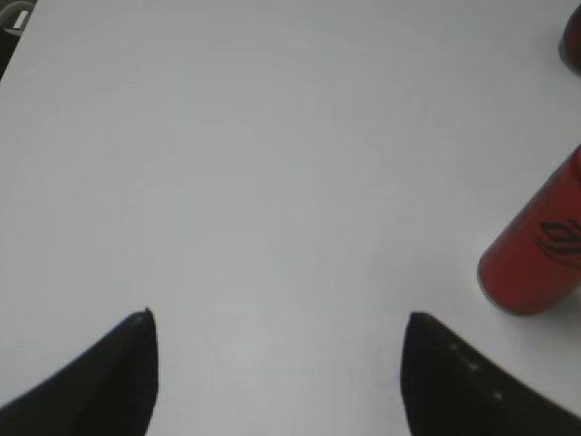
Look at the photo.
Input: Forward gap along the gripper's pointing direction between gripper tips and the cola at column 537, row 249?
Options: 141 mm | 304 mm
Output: 141 mm
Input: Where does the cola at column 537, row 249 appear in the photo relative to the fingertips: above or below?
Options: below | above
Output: above
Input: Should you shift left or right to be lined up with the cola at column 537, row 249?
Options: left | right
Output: right
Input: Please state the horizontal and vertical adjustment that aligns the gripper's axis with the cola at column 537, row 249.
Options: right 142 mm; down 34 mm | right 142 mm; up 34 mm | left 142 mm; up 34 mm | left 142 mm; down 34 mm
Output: right 142 mm; down 34 mm
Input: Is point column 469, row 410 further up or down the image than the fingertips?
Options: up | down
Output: down
